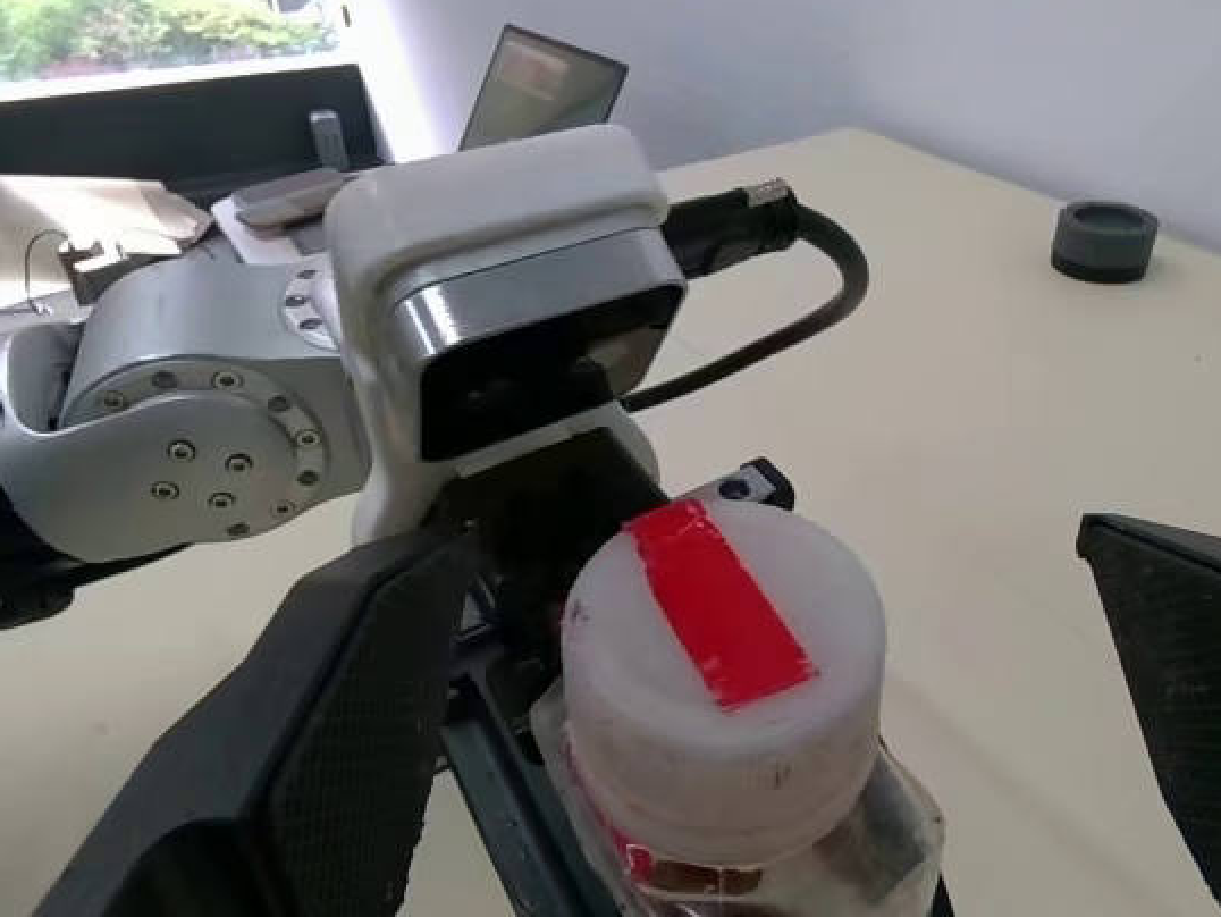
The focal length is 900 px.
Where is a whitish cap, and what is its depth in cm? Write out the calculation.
Pixel: (722, 636)
Endpoints: (723, 502), (723, 863)
Size in pixels = 863 - 502 = 361 px
True size: about 4.7 cm
Distance = focal length * true size / size in pixels = 900 * 4.7 / 361 = 11.7 cm
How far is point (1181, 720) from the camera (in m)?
0.084
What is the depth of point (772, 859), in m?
0.114
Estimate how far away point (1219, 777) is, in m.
0.078
